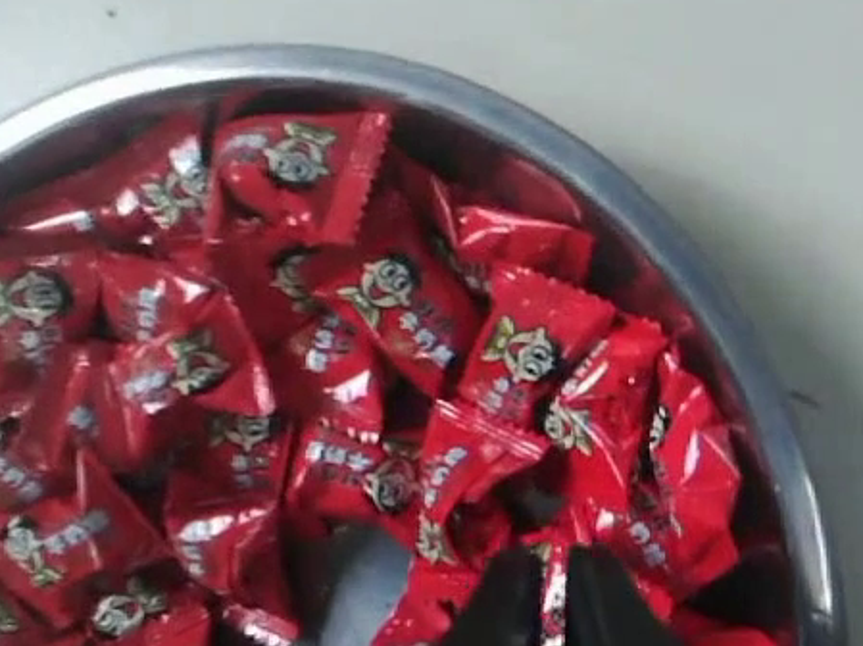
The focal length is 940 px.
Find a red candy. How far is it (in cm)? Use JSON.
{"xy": [542, 325], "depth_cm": 19.4}
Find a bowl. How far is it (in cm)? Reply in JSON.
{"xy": [456, 124], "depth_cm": 18.8}
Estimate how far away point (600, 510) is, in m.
0.191
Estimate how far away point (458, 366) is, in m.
0.202
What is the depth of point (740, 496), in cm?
17.5
